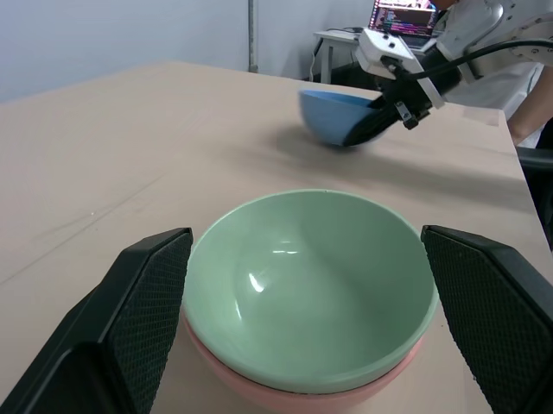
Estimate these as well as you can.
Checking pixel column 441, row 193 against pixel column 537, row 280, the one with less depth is pixel column 537, row 280.
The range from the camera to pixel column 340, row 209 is 0.250 metres.
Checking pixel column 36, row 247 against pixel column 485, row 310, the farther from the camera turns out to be pixel column 36, row 247.
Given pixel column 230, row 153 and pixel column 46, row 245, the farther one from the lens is pixel column 230, row 153.
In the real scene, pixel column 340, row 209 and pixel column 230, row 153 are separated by 0.268 metres, point to point.
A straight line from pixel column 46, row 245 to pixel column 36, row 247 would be 0.008 metres long.
